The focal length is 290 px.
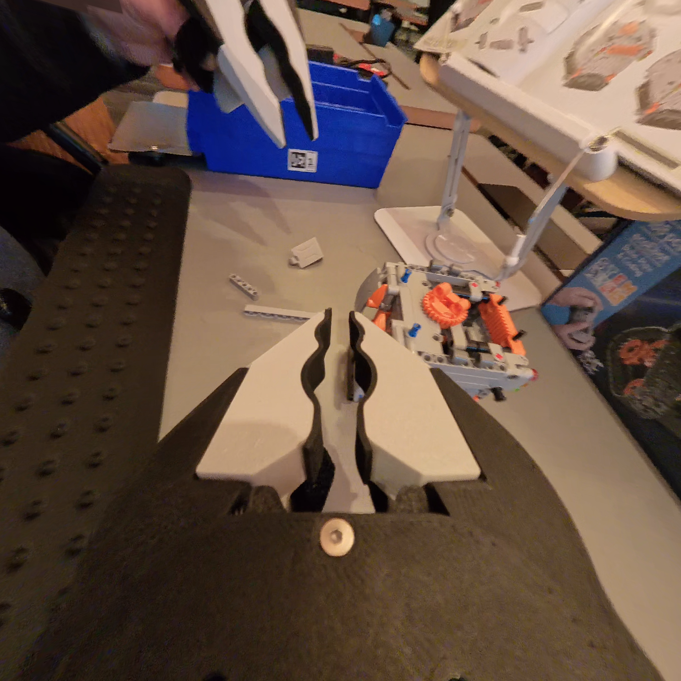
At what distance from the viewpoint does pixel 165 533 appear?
0.053 m

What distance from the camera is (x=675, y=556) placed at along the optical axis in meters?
0.219

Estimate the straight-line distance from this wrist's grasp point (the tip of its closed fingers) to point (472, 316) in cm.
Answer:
11.9

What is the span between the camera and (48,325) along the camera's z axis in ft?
0.710

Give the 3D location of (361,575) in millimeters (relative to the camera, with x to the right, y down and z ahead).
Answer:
(3, 37, 45)

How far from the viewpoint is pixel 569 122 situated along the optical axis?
8.47 inches

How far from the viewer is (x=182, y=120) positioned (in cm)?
46.2

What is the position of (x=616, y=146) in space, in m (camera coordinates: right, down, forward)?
(0.195, -0.137, 0.201)

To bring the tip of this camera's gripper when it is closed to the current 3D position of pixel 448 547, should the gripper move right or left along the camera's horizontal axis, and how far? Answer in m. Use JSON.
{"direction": "right", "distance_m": 0.018}

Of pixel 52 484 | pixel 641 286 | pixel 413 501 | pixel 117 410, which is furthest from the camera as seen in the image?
pixel 641 286

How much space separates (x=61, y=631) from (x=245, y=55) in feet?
0.947

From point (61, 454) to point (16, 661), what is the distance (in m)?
0.089

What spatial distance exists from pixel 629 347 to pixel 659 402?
53 millimetres

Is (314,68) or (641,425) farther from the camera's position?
(314,68)

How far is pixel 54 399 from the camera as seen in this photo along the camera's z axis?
0.615 feet

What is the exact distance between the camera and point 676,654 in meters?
0.184

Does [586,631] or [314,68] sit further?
[314,68]

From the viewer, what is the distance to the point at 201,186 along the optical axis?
394 mm

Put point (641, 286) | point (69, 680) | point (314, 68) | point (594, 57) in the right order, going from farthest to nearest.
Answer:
point (314, 68), point (641, 286), point (594, 57), point (69, 680)

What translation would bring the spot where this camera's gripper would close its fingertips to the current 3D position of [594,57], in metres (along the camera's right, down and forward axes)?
(0.198, -0.206, 0.071)

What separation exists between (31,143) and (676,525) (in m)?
0.784

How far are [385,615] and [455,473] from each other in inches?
1.24

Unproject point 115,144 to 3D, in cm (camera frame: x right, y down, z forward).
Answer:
(-30.0, -26.2, 38.1)

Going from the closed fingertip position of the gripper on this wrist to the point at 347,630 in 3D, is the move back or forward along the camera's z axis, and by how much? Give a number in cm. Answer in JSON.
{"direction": "back", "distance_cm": 11.3}

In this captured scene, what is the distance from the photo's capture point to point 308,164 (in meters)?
0.425

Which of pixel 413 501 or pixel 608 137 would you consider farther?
pixel 608 137

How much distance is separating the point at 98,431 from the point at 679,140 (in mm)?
419
